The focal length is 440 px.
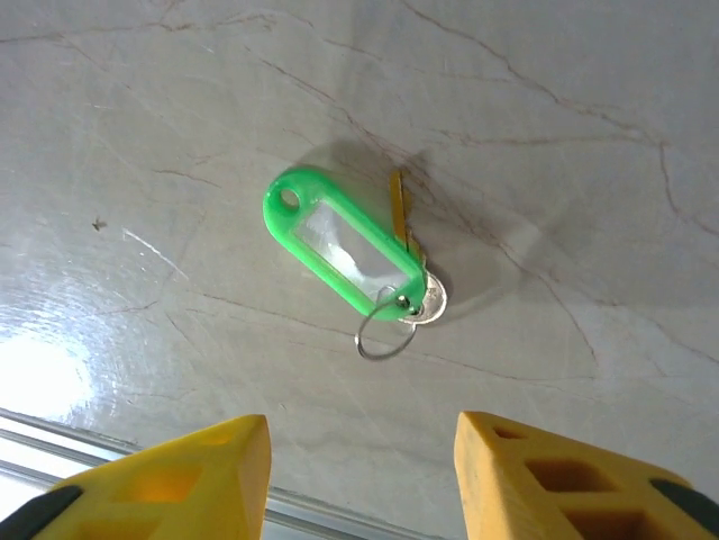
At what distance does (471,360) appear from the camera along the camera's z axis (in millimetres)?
125

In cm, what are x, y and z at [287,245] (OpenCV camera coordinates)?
(-1.8, -0.7, 11.7)

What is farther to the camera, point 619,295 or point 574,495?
point 619,295

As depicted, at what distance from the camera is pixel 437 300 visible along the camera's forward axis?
11.7 centimetres

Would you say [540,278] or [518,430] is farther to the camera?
[540,278]

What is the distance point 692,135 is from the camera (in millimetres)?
85

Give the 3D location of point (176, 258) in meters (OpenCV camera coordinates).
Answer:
(-0.052, -0.004, 0.130)

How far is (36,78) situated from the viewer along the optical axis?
0.110 meters

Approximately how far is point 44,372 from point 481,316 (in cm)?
17.2

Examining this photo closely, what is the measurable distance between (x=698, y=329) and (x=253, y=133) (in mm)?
117

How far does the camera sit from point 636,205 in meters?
0.094

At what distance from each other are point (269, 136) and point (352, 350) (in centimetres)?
6.6

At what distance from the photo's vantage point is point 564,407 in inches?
4.99

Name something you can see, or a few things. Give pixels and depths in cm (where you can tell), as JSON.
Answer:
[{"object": "clear window", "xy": [338, 241]}, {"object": "small silver split ring", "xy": [381, 333]}, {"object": "brass-coloured key", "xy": [399, 203], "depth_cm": 10.5}]

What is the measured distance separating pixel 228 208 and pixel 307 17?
0.051m

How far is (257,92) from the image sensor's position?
9.9 cm

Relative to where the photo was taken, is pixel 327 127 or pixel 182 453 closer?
pixel 182 453

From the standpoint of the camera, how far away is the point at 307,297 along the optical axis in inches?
4.99
